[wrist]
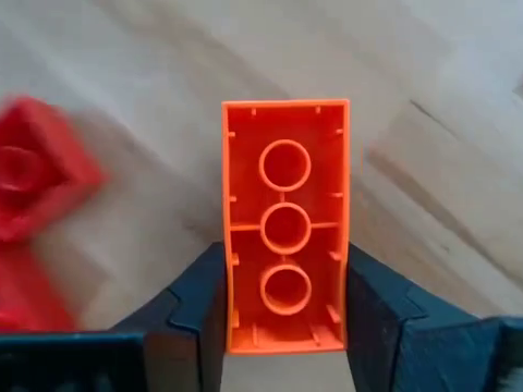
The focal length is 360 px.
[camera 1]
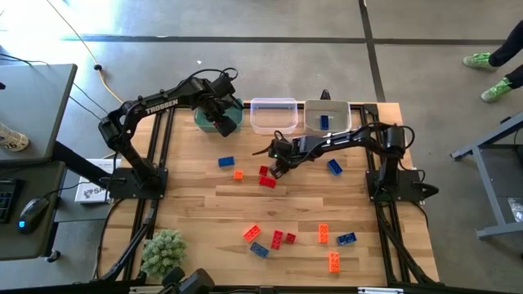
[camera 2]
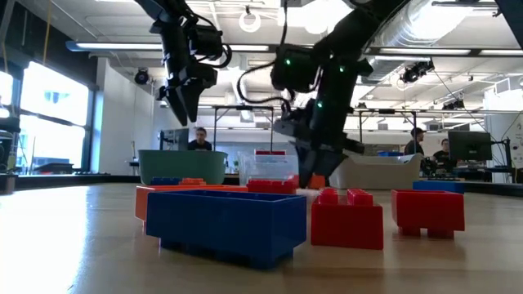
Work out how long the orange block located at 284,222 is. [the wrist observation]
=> 6 cm
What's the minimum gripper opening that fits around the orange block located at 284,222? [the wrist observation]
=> 3 cm
